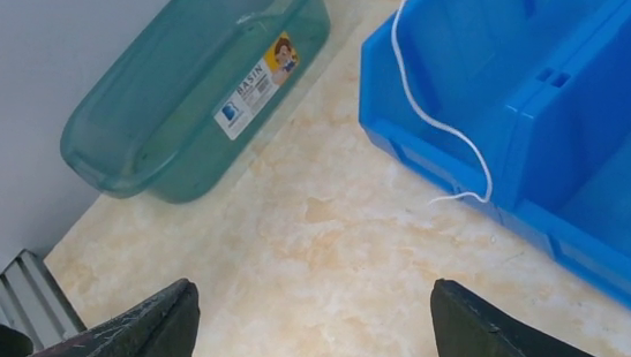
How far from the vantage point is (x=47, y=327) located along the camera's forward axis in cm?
56.3

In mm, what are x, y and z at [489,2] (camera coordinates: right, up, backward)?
(153, 154, -445)

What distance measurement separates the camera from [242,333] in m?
0.43

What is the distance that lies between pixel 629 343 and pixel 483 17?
293 millimetres

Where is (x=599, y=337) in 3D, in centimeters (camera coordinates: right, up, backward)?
(18.0, -10.1, -30.2)

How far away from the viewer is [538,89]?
0.30 meters

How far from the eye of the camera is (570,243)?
29.2 centimetres

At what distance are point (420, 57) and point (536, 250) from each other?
18.5 centimetres

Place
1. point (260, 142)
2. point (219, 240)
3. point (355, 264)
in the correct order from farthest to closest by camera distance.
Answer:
point (260, 142) > point (219, 240) > point (355, 264)

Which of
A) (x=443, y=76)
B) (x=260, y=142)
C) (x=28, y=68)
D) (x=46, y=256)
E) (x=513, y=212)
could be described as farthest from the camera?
(x=46, y=256)

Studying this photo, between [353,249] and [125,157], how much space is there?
1.258 feet

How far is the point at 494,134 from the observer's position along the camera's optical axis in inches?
16.81

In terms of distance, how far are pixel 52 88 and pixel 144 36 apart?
0.13m

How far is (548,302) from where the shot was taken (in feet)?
1.08

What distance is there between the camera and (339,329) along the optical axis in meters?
0.39

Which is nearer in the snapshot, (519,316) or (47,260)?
(519,316)

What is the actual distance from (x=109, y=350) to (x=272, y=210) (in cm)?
41.5

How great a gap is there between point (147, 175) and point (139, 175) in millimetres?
13

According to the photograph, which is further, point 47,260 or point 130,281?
point 47,260

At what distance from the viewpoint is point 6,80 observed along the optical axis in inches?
23.81

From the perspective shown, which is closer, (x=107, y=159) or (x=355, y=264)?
(x=355, y=264)

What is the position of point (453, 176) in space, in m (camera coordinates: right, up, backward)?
(0.101, 0.001, -0.361)

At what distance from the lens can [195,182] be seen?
54.5cm
